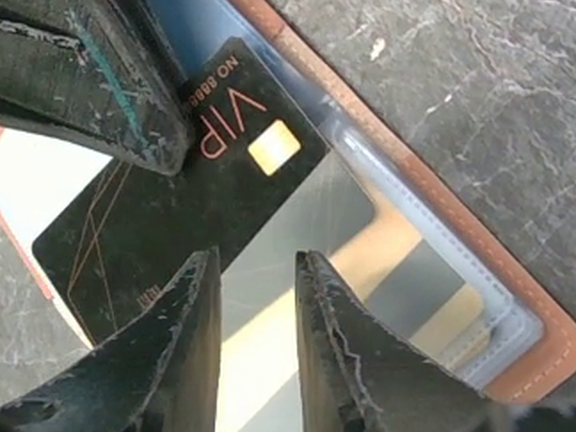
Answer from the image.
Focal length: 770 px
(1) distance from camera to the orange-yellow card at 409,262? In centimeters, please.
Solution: 18.1 centimeters
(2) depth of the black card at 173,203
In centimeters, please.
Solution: 19.4 centimeters
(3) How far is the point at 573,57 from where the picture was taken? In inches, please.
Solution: 6.4 inches
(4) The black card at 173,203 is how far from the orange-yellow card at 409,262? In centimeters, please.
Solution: 6.0 centimeters
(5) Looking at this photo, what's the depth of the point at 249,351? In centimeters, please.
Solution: 19.4 centimeters
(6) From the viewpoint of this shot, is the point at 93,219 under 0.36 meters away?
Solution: yep
